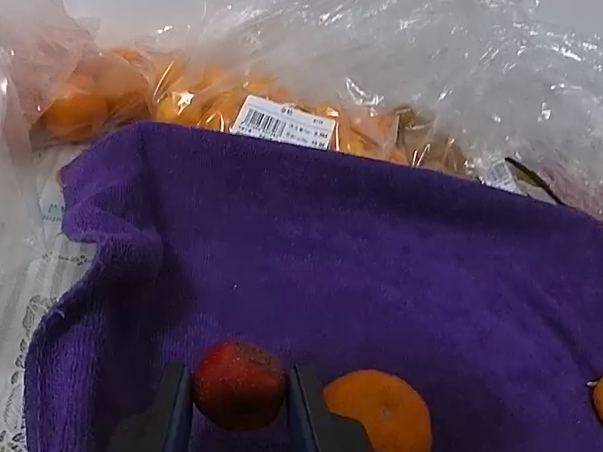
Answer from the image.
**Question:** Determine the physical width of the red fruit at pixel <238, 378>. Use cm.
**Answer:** The real width of the red fruit at pixel <238, 378> is roughly 2.2 centimetres.

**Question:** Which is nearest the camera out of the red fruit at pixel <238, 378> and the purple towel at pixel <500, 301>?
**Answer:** Between the red fruit at pixel <238, 378> and the purple towel at pixel <500, 301>, the one more in the foreground is the red fruit.

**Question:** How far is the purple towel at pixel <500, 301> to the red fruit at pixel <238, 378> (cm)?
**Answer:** Straight-line distance, the purple towel at pixel <500, 301> to the red fruit at pixel <238, 378>: 18.8 centimetres.

